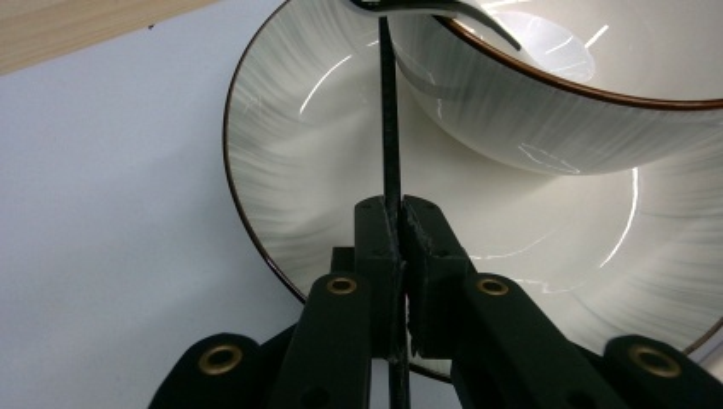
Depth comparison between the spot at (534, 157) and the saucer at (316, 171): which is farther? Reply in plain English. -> When the spot at (534, 157) and the saucer at (316, 171) are compared by camera distance, the farther is the saucer at (316, 171).
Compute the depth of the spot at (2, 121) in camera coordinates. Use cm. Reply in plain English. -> The camera is separated from the spot at (2, 121) by 16.1 cm.
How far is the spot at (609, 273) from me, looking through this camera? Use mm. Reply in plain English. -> In camera coordinates, the spot at (609, 273) has a depth of 126 mm.
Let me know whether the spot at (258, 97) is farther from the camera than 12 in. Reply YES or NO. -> NO.
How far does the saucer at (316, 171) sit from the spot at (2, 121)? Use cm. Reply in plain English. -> In the real scene, the spot at (2, 121) and the saucer at (316, 171) are separated by 14.2 cm, point to point.
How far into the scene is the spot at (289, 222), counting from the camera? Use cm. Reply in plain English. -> The camera is separated from the spot at (289, 222) by 12.5 cm.
